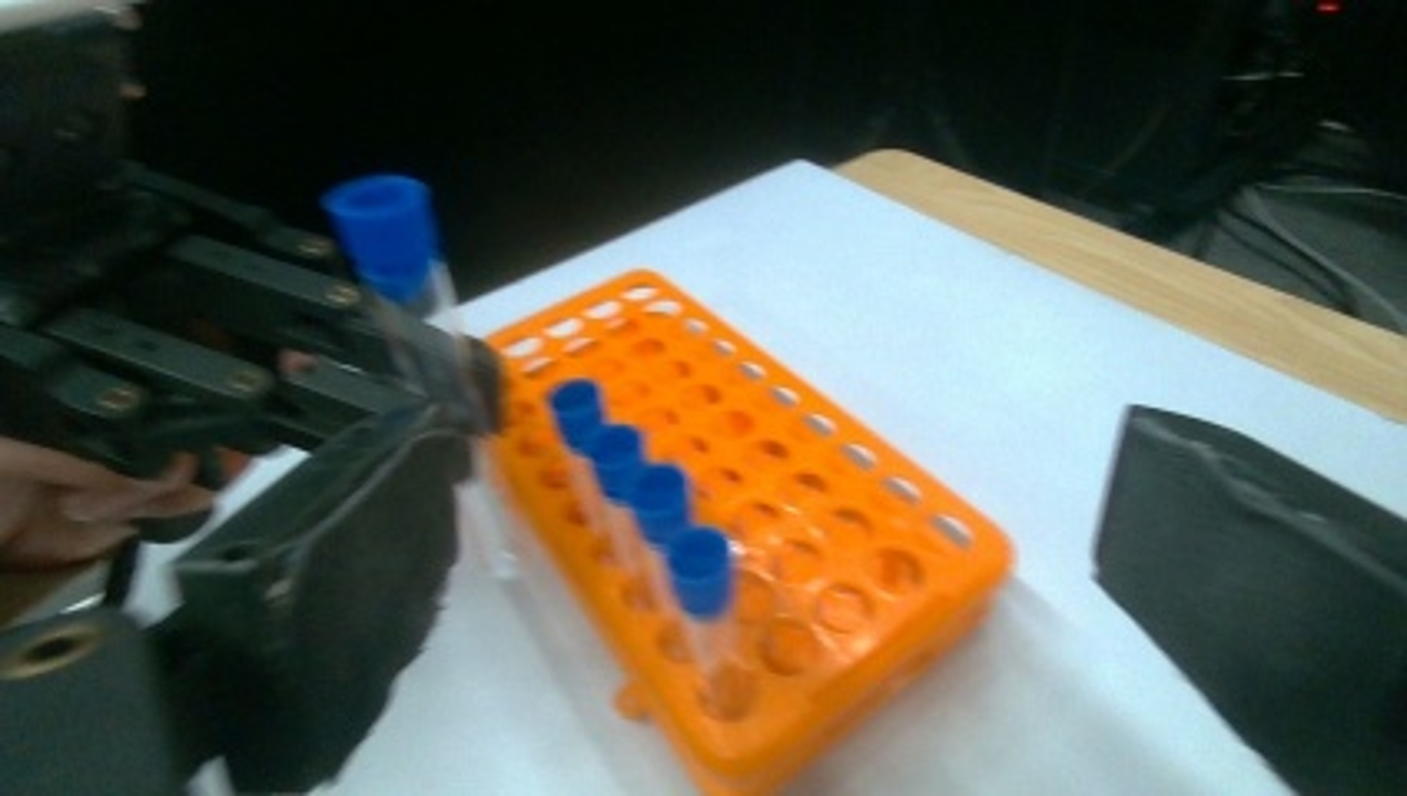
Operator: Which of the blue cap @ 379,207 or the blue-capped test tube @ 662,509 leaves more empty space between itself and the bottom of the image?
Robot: the blue cap
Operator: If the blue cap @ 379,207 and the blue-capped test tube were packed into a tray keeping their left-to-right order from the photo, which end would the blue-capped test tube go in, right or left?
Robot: right
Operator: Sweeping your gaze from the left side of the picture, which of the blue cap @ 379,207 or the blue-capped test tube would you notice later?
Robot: the blue-capped test tube
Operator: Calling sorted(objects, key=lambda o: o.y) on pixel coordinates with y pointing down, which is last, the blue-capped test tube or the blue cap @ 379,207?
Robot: the blue-capped test tube
